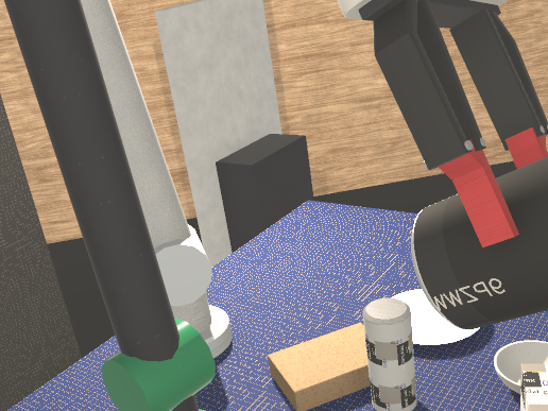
The scene depth at the can at [390, 356] is 73.0 centimetres.
The estimated depth of the box at [322, 367] from the camera is 81.9 centimetres.
From the lens, point [91, 67] is about 58.9 centimetres away.
The depth gap between point [475, 50] and the farther point [217, 323] is 56.0 centimetres.
In the real scene, point [89, 121] and the box at [322, 367] are separated by 42.5 centimetres, point to point.
